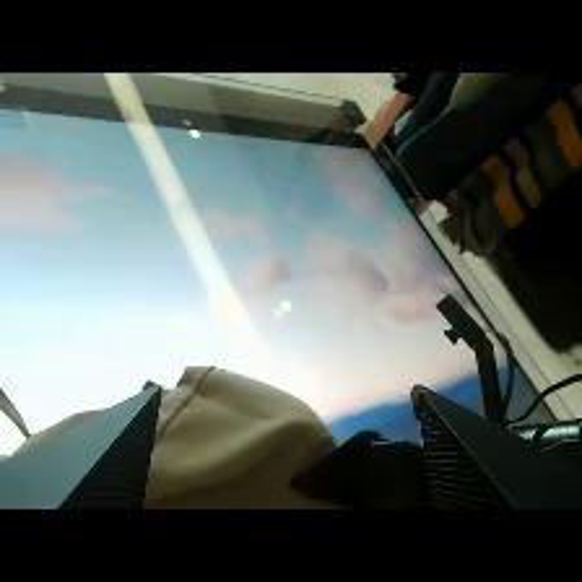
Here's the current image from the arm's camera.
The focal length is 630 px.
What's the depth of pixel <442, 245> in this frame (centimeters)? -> 89.3 centimeters from the camera.
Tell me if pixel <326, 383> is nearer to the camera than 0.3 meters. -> No.
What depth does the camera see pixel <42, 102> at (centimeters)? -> The depth is 65.9 centimeters.
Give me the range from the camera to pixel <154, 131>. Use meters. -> Estimated at 0.728 meters.
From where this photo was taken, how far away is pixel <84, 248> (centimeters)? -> 57.4 centimeters, roughly.
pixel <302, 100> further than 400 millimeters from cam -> Yes.
